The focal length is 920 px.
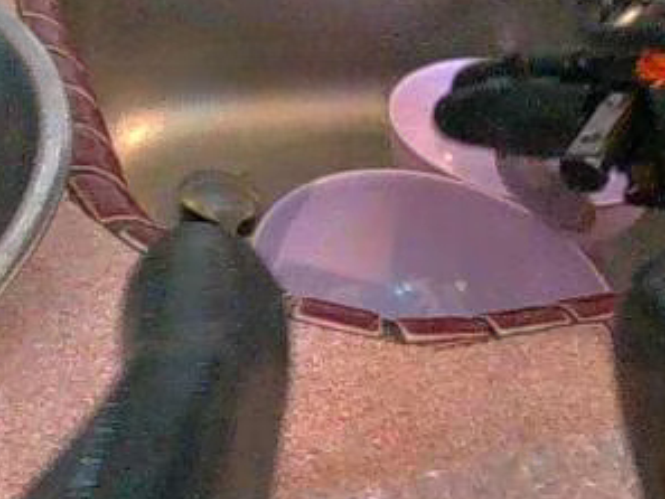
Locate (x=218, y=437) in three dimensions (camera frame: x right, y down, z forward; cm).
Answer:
(-0.9, 1.5, 7.0)

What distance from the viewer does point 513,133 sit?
276 mm

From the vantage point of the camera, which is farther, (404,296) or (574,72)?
(404,296)

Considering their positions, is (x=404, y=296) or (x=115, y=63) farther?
(x=115, y=63)

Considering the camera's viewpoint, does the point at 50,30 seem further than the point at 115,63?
No

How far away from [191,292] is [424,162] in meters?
0.346

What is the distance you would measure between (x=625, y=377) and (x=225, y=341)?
0.049 m

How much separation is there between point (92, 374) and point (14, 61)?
2.64 inches

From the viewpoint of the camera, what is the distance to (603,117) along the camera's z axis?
0.249m

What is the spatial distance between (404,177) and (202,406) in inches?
12.95

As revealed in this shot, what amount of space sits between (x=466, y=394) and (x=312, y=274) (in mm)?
199

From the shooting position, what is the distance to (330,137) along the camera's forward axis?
1.652 feet

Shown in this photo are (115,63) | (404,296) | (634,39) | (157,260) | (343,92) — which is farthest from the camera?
(343,92)

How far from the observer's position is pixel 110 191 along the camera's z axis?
8.22 inches

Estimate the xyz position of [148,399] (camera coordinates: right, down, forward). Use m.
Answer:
(-0.015, 0.012, 0.072)

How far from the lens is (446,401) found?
168 mm

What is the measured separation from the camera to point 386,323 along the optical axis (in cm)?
18.4

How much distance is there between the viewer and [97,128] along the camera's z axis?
0.759ft

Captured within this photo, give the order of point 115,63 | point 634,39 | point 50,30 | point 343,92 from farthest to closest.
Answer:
point 343,92 → point 115,63 → point 50,30 → point 634,39

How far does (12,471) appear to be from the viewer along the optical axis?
0.145m

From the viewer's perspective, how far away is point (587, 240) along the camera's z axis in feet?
1.301

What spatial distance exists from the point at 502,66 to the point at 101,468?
23.3 centimetres

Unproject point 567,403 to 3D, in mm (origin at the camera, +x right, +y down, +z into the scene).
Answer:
(45, 30, 171)
